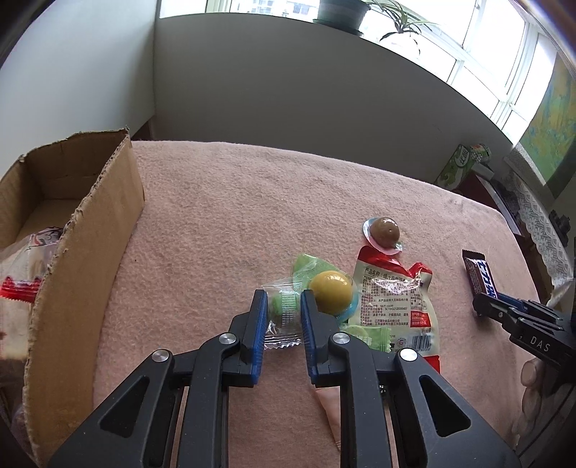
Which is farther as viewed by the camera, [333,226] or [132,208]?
[333,226]

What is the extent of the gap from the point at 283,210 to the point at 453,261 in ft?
0.618

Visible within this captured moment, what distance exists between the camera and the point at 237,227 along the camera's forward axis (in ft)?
0.514

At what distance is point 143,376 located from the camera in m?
0.050

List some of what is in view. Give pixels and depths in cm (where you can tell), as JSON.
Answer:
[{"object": "red-topped pouch", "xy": [393, 302], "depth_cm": 13.1}, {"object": "counter", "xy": [230, 215], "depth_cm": 16.2}, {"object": "cardboard box", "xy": [83, 202]}, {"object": "green wrapped candy", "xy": [282, 305], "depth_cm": 11.1}]

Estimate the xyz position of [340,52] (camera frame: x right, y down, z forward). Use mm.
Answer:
(152, -500, 422)

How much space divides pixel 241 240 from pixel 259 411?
109 millimetres

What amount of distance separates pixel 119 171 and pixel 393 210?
0.775ft

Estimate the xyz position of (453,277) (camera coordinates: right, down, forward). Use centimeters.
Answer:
(16.9, 3.9, 17.1)

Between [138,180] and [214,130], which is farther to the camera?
[214,130]

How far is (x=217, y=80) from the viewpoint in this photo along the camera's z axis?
0.473 meters

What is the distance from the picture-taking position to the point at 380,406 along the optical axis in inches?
1.67

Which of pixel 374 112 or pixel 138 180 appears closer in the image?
pixel 138 180

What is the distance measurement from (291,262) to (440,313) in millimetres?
135

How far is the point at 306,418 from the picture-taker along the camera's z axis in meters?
0.088

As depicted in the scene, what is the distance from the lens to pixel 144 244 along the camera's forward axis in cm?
13.2

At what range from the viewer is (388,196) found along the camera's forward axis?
8.70 inches

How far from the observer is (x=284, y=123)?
23.66 inches
